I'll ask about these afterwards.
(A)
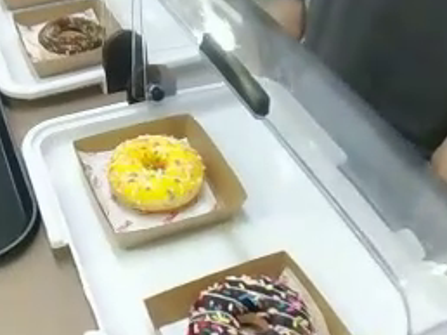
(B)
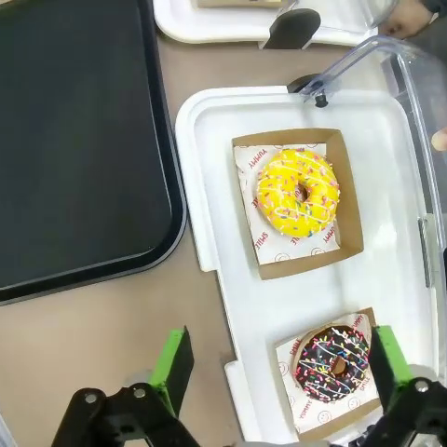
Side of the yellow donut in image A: left.
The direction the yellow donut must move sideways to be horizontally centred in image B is left.
